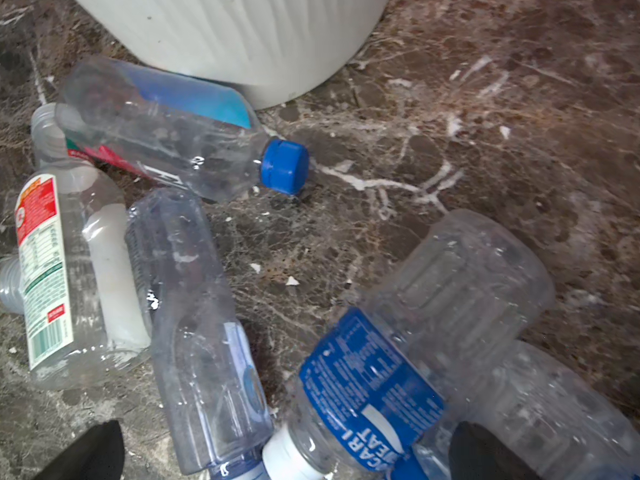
Which side of the blue-labelled bottle at pixel <166, 125>, right or left from the camera's view, can a gripper come in from sideways with no risk of bumping the blue cap at pixel <285, 159>?
Answer:
Left.
If the blue cap at pixel <285, 159> drifted to the right in the image, would it gain clearance from the blue-labelled bottle at pixel <166, 125>?
Answer:
Yes.
